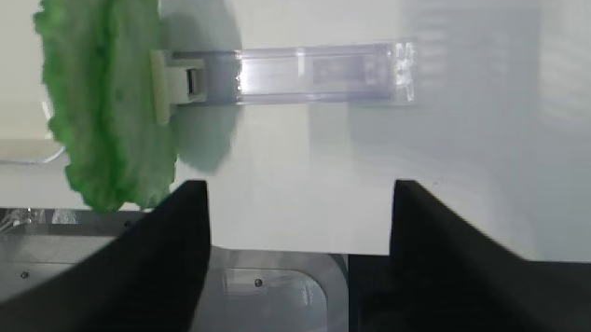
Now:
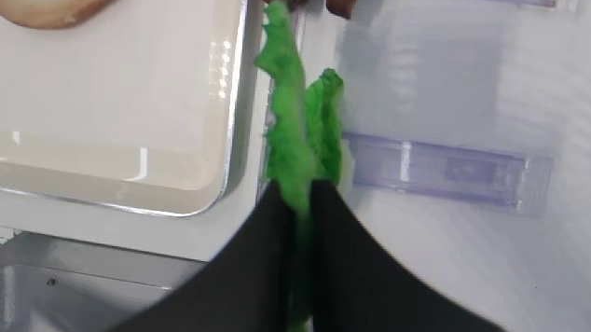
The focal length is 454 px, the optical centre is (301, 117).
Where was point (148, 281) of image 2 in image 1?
hidden
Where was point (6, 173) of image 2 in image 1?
out of view
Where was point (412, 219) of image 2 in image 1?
[289, 133]
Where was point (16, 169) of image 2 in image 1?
out of view
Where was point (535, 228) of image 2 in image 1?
[419, 119]
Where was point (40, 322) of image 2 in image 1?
hidden
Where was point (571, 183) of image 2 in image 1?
[447, 63]
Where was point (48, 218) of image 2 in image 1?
out of view
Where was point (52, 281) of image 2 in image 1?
[25, 279]
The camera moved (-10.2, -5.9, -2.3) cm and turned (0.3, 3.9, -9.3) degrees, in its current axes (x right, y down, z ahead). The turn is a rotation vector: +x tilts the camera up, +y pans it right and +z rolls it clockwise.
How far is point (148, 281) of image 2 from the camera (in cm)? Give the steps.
In image 1: hidden, so can't triangulate
Depth by eye: about 56.3 cm
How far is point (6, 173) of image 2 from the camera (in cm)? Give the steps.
In image 1: out of view, so can't triangulate
Depth by eye: about 30.2 cm
